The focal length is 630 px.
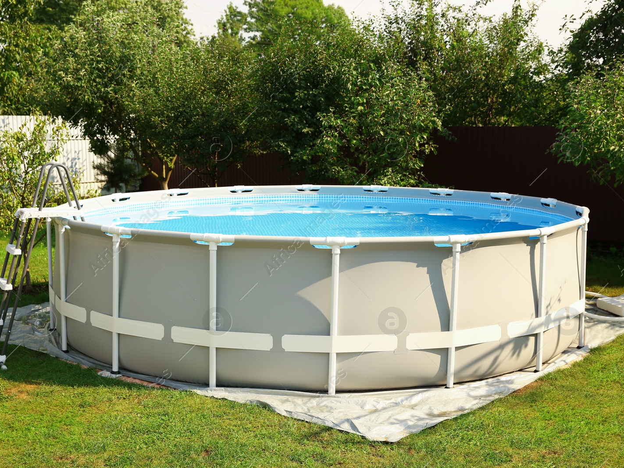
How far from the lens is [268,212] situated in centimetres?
984

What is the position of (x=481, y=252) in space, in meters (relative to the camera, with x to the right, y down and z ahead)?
(1.38, 0.15, 5.18)

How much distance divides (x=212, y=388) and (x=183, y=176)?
13.6m

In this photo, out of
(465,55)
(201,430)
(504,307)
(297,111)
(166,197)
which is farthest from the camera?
(465,55)

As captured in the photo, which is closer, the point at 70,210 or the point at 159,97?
the point at 70,210

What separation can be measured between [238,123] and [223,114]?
402mm

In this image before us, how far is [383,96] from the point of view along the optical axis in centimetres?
1191

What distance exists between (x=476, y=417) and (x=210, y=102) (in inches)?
416

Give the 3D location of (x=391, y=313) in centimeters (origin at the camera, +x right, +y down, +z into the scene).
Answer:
(63, 63, 503)

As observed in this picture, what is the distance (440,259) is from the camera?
507 centimetres

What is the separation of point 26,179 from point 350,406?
5.45m

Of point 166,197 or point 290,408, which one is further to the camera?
point 166,197

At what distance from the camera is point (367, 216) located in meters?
9.74

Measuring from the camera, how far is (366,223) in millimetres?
9048

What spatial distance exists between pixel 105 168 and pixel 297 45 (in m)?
6.50

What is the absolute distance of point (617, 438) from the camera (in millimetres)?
4433

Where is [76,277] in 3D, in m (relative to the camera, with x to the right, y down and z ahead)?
(-2.16, 0.40, 5.78)

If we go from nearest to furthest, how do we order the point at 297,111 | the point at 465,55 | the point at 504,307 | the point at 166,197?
the point at 504,307
the point at 166,197
the point at 297,111
the point at 465,55

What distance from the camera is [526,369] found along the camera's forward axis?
18.9ft

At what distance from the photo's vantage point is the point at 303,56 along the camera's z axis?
41.1 ft

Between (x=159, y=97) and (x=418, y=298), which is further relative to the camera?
(x=159, y=97)

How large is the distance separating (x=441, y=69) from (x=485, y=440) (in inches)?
509

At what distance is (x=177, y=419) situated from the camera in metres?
4.54
